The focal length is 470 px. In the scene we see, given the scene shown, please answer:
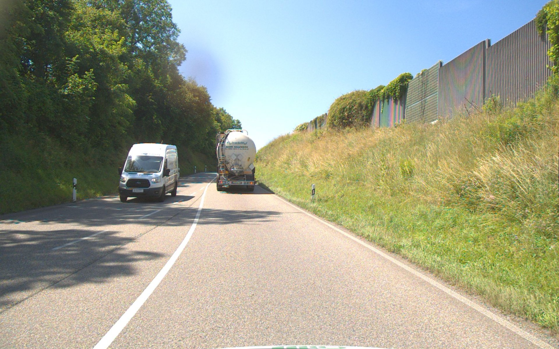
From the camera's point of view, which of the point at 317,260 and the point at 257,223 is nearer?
the point at 317,260

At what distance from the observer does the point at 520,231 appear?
8.73 metres

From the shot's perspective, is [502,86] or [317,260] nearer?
[317,260]

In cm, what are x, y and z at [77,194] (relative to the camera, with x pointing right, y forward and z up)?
(-928, 2107, -99)

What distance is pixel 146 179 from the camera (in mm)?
22162

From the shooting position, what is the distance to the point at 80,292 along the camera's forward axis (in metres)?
6.16

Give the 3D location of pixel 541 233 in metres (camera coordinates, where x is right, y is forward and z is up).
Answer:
(4.42, 8.07, -1.01)

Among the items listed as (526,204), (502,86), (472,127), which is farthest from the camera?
(502,86)

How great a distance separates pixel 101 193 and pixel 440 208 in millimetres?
19863

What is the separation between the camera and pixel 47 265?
798 cm

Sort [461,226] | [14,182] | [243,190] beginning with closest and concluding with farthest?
1. [461,226]
2. [14,182]
3. [243,190]

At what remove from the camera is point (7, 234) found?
38.6 ft

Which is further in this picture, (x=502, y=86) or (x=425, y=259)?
(x=502, y=86)

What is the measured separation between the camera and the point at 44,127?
25841 mm

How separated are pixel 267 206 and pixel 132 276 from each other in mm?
12797

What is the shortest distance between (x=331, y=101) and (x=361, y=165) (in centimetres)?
2493

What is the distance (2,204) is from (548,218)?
1689cm

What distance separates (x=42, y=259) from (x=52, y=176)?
15.9m

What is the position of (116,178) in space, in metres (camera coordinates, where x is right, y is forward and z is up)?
(-11.09, 31.18, -0.42)

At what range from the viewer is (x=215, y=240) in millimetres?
10643

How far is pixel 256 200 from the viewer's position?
75.7ft

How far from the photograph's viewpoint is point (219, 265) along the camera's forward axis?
7960 mm

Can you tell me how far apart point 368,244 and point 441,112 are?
60.0 ft
